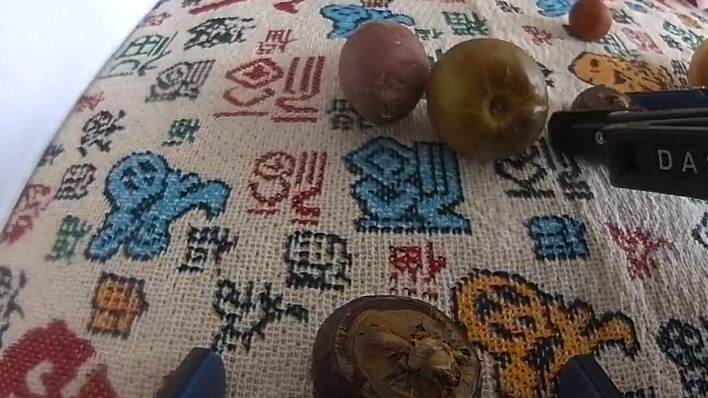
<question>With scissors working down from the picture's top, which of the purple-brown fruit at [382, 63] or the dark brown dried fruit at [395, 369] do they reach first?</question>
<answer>the purple-brown fruit</answer>
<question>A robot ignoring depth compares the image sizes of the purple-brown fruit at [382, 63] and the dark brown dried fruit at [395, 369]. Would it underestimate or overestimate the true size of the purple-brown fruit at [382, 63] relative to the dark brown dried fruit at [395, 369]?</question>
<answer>underestimate</answer>
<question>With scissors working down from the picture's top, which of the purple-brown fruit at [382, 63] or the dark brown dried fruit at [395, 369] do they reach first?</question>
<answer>the purple-brown fruit</answer>
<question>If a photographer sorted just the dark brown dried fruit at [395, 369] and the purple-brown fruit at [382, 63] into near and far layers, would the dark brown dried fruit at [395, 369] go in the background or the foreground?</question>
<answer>the foreground</answer>
